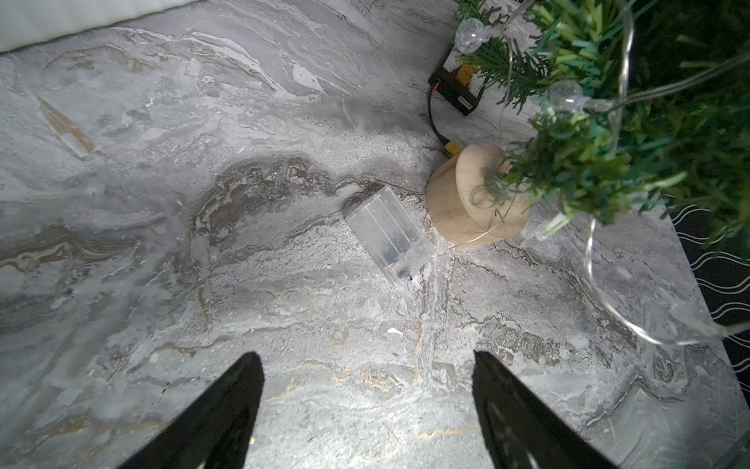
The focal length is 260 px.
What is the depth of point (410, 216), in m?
0.249
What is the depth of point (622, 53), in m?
0.114
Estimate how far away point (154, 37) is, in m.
0.223
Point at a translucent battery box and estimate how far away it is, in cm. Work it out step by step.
Pixel: (394, 240)
Edge pixels: (365, 201), (418, 272)
Apparent size = √((418 − 365)² + (272 − 201)²) = 89 px
Real size ≈ 7.7 cm
Distance = focal length × real size ÷ apparent size = 260 × 7.7 ÷ 89 = 22.5 cm
